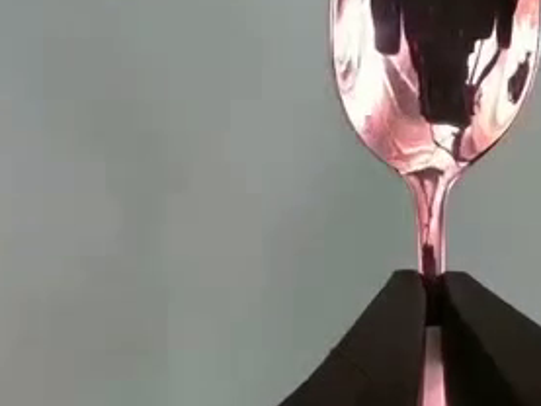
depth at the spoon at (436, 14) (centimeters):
10
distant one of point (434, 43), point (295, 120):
point (295, 120)
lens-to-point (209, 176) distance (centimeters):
14
